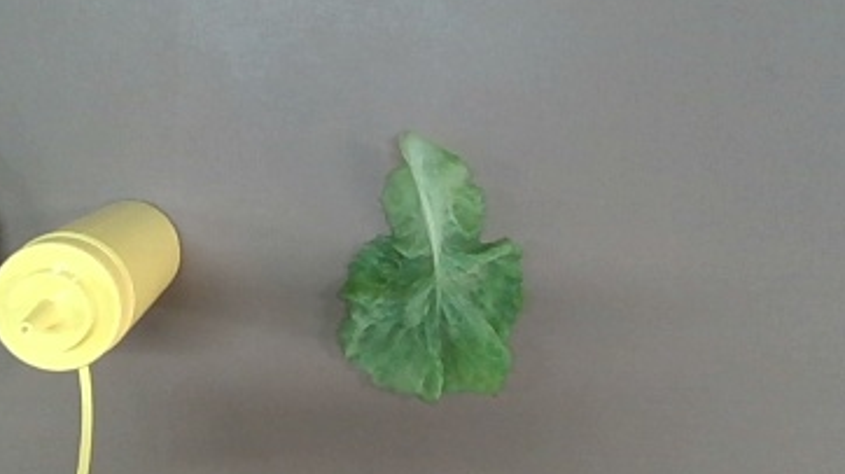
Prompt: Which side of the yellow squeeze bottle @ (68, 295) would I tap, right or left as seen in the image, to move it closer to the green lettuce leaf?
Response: left

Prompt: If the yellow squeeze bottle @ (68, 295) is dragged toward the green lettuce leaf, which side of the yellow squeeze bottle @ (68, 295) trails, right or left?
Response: left

